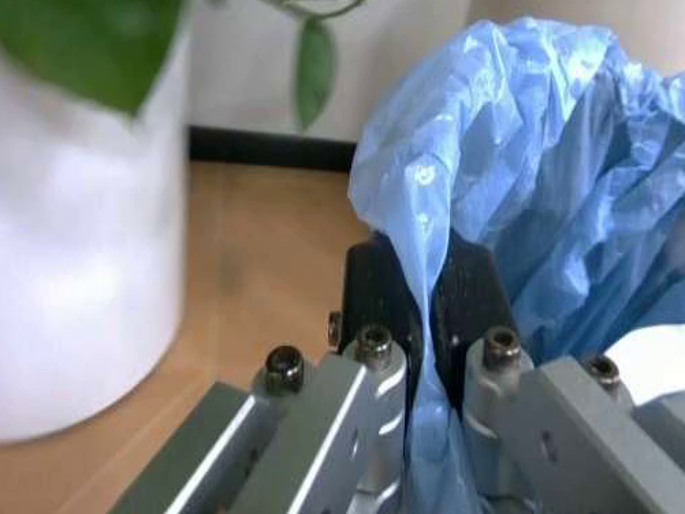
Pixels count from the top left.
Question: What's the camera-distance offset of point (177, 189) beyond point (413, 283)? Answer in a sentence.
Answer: The depth of point (177, 189) minus the depth of point (413, 283) comes out to 47.2 cm.

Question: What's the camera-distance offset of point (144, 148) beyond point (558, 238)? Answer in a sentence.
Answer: The depth of point (144, 148) minus the depth of point (558, 238) comes out to 29.0 cm.

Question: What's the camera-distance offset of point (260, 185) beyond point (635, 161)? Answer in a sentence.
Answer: The depth of point (260, 185) minus the depth of point (635, 161) comes out to 79.1 cm.

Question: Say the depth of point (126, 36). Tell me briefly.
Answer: The depth of point (126, 36) is 32.2 cm.

